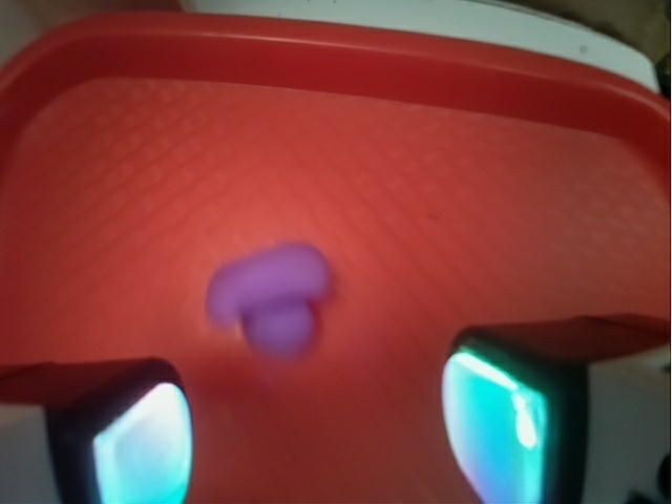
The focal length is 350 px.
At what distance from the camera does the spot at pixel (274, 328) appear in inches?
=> 3.6 inches
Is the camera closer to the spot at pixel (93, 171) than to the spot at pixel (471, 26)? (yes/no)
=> Yes
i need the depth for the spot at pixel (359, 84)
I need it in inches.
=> 4.9 inches
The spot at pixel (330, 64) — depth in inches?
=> 4.7 inches
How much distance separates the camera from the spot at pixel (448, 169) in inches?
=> 4.8 inches
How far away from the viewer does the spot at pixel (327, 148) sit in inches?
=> 4.8 inches
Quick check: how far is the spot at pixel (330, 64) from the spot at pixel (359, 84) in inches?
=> 0.5 inches
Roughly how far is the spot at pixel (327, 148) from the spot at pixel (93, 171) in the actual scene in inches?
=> 3.3 inches
